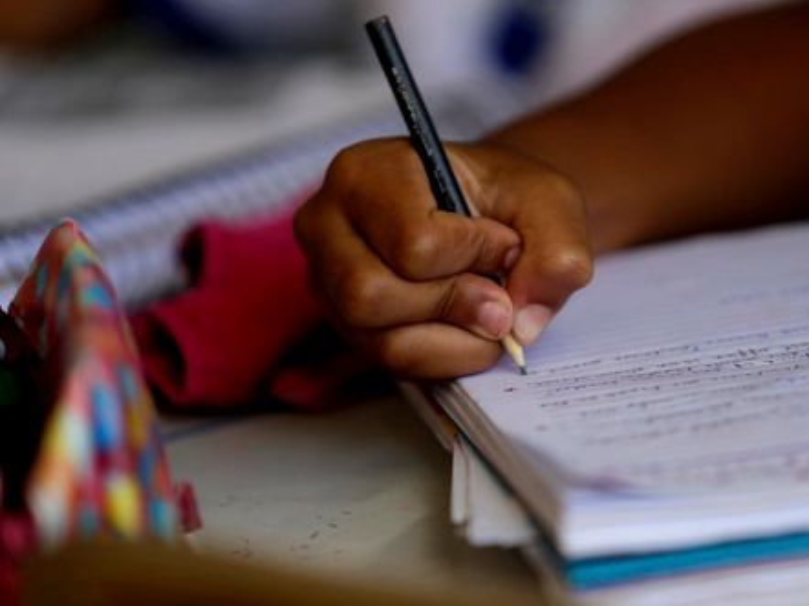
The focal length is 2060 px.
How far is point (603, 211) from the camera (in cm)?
74.8
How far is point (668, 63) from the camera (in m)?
0.829
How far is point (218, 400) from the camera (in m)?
0.677
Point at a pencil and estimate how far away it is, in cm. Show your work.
Position in the image: (427, 138)
Edges: (376, 21), (526, 372)
Apparent size = sqrt((526 - 376)^2 + (372 - 21)^2) = 382 px
Real size: about 11.3 cm
Distance = focal length * real size / apparent size = 2060 * 11.3 / 382 = 60.9 cm
